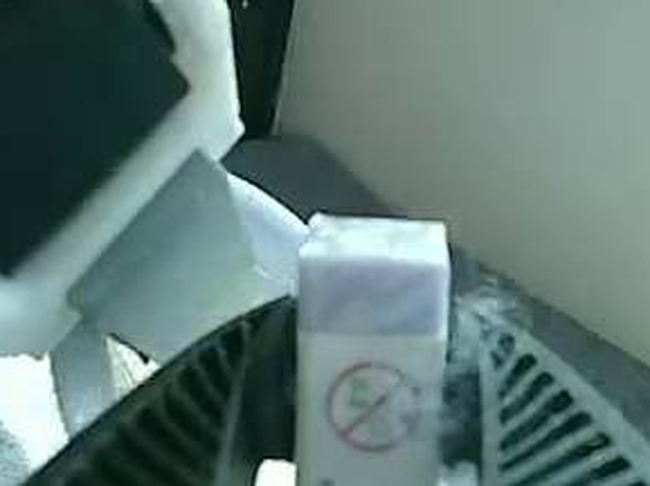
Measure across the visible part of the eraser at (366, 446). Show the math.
Physical span ~ 1.6 cm
Edge pixels: (295, 445), (436, 447)
Span in the image = sqrt((436 - 295)**2 + (447 - 445)**2) = 141 px
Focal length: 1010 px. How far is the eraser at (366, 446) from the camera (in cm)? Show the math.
Depth = focal length * physical span / span in the image = 1010 * 1.6 / 141 = 11.5 cm
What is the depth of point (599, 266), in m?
0.567
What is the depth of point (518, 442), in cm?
10.4
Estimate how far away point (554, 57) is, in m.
0.575
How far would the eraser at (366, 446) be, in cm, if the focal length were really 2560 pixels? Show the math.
Depth = focal length * physical span / span in the image = 2560 * 1.6 / 141 = 29.0 cm
